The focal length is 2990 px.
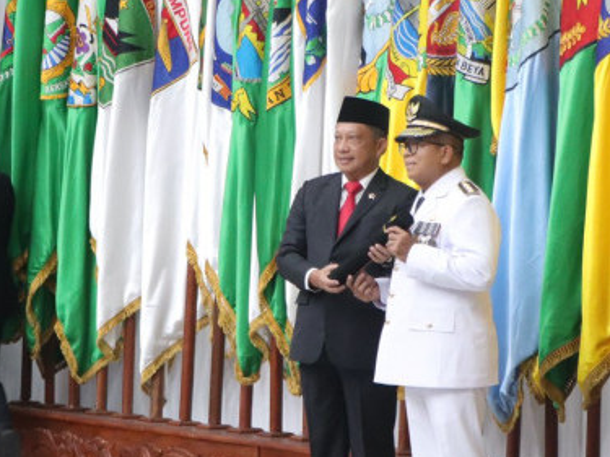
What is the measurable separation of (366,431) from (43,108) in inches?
186

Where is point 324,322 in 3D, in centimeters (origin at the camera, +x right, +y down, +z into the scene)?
(6, 28, 889)

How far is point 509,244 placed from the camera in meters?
9.42

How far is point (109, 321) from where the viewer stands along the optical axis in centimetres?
1247

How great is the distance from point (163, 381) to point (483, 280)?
4.53 m

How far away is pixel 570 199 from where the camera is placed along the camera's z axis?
30.0ft

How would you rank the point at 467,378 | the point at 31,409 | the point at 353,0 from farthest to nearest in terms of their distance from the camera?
the point at 31,409
the point at 353,0
the point at 467,378

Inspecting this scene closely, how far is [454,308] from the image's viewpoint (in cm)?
824

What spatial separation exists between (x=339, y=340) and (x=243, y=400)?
282 cm

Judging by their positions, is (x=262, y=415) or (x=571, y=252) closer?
(x=571, y=252)

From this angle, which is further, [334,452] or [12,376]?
[12,376]

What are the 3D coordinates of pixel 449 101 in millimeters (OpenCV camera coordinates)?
(485, -425, 10025)

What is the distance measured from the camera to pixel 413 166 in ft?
28.0

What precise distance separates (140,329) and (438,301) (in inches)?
168

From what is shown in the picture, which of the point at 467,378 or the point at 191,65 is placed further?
the point at 191,65

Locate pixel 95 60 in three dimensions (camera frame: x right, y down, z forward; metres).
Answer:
(-0.90, -0.72, 12.81)

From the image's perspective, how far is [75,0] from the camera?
13106 mm

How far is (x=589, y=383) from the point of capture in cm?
901

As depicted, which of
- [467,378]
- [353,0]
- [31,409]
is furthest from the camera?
[31,409]

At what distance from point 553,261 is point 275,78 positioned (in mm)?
2329

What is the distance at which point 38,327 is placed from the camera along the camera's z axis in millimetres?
13070

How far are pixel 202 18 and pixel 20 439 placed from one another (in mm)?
2253

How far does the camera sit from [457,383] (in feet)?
26.9
